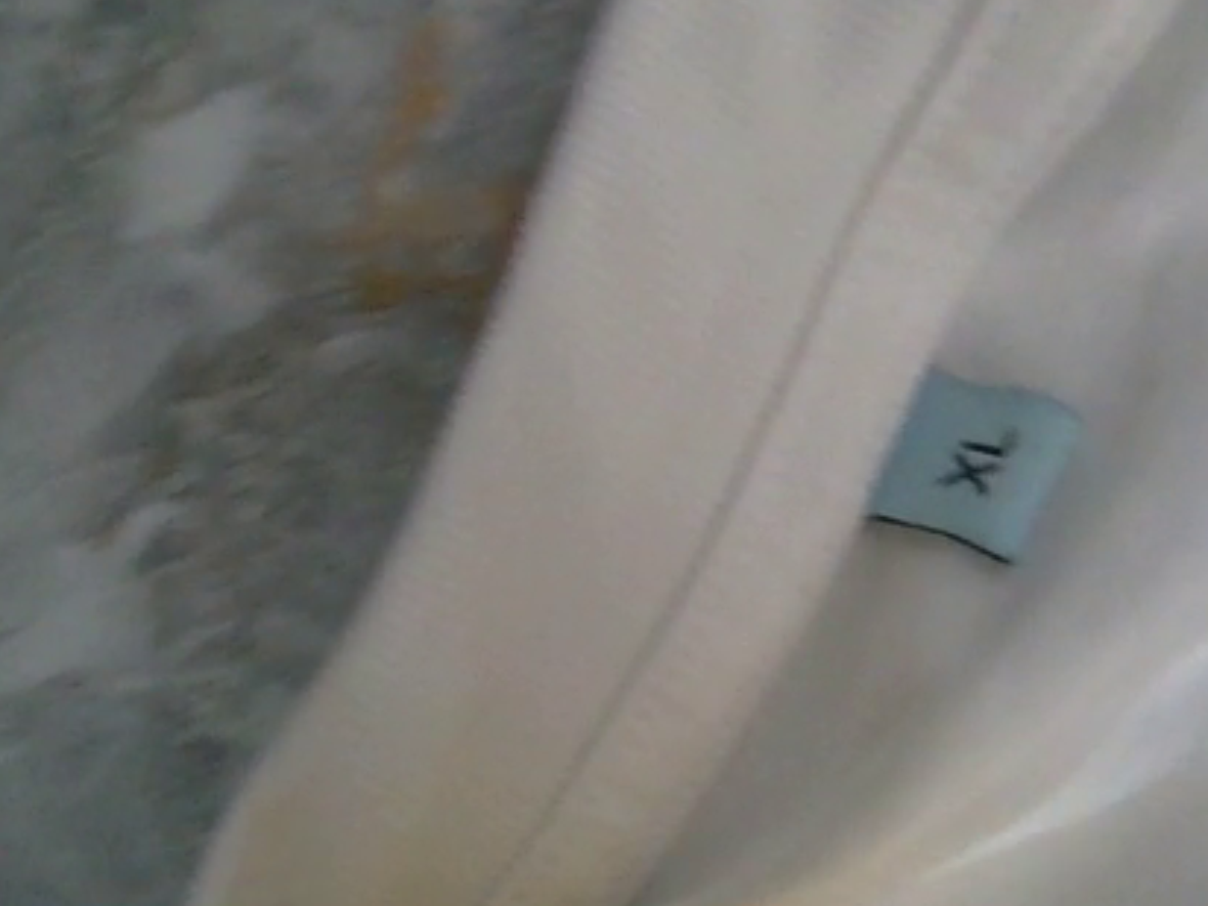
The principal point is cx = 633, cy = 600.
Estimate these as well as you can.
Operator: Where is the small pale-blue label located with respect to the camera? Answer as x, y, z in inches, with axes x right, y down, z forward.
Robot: (1.1, -0.5, 3.5)
